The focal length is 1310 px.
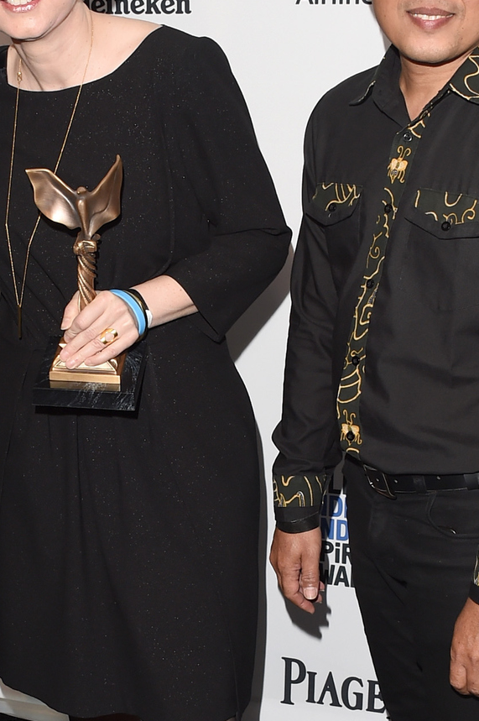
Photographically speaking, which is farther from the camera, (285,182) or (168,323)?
(285,182)

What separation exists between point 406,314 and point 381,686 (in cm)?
70

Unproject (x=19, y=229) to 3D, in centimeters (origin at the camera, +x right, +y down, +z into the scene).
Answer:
(-35, -21, 210)

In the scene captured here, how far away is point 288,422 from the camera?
2.30 meters

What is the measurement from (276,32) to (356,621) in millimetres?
1409

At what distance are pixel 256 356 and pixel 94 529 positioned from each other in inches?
43.6

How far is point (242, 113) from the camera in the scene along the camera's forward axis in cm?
211

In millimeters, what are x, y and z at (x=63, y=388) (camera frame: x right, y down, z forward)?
(-267, 42, 1970)

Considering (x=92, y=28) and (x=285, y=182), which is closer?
(x=92, y=28)

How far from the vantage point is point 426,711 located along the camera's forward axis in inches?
88.4

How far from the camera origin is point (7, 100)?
7.00 ft

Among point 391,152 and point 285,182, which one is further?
point 285,182

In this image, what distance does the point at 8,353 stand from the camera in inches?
86.3

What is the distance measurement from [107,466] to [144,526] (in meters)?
0.12

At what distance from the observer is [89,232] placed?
6.32ft

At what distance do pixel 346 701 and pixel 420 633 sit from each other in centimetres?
128

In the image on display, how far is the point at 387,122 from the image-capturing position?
2.08 meters

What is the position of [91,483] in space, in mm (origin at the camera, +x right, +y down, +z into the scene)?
(-240, 201, 2117)

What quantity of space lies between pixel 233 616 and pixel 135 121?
2.70 ft

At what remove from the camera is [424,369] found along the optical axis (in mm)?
1984

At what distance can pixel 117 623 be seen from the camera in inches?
85.7
